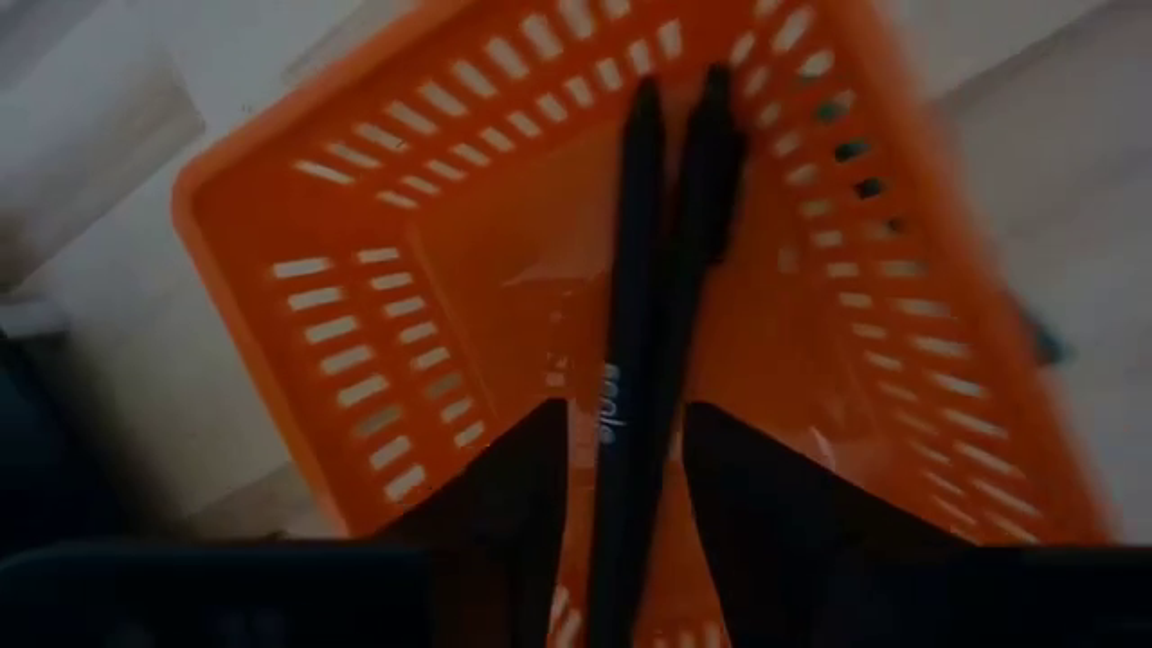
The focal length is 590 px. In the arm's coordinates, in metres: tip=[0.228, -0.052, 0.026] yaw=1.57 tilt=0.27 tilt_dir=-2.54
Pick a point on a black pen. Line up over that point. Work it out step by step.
Black pen: at (620, 360)
Where the gripper would land: (641, 397)
Gap right in the image ≈ -0.005 m
Gap up in the image ≈ 0.008 m
Image right, in the arm's axes = (cos(yaw), sin(yaw)) = (cos(1.57), sin(1.57)) = (0.001, 1.000)
Image up, in the arm's axes = (-sin(yaw), cos(yaw)) = (-1.000, 0.001)
Move = gap right · image right + gap up · image up = -0.005 · (0.001, 1.000) + 0.008 · (-1.000, 0.001) = (-0.008, -0.005) m
New position = tip + move = (0.228, -0.052) + (-0.008, -0.005) = (0.220, -0.057) m
Length of the move = √((-0.008)² + (-0.005)²) = 0.009 m
Lined up already (within 0.02 m)? 0.009 < 0.02, so yes
